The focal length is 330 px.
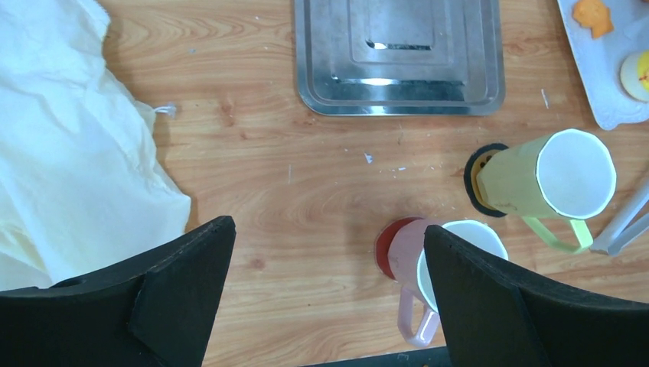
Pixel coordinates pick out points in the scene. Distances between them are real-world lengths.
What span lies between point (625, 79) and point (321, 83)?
402 millimetres

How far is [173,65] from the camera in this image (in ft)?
1.189

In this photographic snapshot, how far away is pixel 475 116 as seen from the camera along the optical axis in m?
0.410

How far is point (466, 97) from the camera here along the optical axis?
40.9 centimetres

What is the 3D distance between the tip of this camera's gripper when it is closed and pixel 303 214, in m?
0.225

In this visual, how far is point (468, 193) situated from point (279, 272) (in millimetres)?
245

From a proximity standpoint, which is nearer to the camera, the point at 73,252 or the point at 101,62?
the point at 73,252

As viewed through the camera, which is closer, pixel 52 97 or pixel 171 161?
pixel 52 97

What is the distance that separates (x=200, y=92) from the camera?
36.5 cm

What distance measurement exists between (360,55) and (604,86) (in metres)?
0.337

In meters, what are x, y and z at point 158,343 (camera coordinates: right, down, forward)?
(-0.045, 0.041, 0.085)

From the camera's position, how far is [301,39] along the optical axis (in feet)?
1.241

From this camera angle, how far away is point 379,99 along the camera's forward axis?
1.287 feet

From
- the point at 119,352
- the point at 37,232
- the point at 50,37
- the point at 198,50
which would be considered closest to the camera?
the point at 119,352

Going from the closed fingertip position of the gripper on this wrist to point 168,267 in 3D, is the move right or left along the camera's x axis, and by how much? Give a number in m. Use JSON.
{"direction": "left", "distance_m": 0.043}

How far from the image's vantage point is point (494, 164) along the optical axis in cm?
36.3

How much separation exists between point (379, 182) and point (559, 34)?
32.4cm

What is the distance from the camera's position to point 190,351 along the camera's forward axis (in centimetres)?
10.5

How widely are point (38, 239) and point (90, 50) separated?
181 millimetres

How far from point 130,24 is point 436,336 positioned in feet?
1.619

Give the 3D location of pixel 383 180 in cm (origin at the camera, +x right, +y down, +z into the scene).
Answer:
(6.3, -0.7, 38.9)

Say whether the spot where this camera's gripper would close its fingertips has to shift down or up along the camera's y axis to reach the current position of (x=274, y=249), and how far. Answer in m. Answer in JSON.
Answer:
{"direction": "down", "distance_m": 0.051}

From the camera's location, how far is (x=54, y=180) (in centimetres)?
28.8

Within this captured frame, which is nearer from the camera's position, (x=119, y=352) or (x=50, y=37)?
(x=119, y=352)

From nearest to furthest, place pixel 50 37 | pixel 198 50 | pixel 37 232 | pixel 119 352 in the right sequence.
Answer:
pixel 119 352, pixel 37 232, pixel 50 37, pixel 198 50

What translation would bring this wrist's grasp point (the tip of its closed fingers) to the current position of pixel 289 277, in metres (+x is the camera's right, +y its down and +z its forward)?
(-0.044, 0.082, 0.215)

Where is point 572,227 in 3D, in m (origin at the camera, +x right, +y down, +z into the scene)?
(0.228, 0.038, 0.308)
